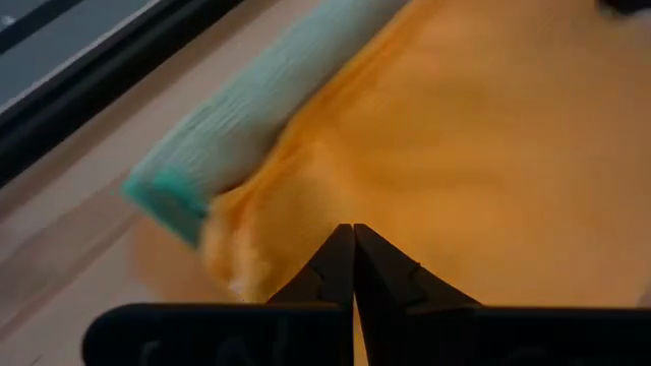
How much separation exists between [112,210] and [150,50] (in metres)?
0.10

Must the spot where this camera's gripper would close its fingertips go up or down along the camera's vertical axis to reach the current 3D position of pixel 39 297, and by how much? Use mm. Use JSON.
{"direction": "down", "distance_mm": 38}

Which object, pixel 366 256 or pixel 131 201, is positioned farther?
pixel 131 201

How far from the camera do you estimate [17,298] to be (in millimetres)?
166

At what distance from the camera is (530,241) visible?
0.17m

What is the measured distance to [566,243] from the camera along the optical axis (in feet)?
0.54

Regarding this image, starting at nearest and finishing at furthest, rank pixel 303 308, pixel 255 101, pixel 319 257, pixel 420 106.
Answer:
pixel 303 308
pixel 319 257
pixel 255 101
pixel 420 106

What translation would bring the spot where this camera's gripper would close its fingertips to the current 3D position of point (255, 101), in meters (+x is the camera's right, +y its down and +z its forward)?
(-0.037, -0.051, 0.013)

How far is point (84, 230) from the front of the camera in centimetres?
17.7

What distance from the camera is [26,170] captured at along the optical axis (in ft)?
0.59

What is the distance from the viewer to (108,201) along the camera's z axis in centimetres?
18.2

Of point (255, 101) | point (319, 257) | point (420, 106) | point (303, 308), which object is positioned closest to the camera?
point (303, 308)

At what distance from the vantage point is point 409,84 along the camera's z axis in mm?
182

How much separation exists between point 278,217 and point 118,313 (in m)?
0.10

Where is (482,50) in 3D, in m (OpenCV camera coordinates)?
(0.090, -0.080, 0.191)

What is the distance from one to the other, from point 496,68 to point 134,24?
0.22 metres

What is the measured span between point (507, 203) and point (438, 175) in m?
0.04

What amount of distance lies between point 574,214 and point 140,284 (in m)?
0.23

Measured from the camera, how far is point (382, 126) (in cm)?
17.4

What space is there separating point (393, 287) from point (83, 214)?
18.6cm

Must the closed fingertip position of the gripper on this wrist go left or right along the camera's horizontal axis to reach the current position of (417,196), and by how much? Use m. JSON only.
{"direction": "right", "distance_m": 0.036}

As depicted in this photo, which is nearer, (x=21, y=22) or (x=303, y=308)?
(x=303, y=308)

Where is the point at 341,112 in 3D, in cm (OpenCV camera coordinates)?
(0.7, -3.7, 16.5)

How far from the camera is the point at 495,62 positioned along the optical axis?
0.19 m

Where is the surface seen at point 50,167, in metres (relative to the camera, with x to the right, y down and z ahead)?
(-0.154, -0.011, 0.181)

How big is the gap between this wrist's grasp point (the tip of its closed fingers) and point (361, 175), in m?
0.06

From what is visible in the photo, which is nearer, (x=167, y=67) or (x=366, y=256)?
(x=366, y=256)
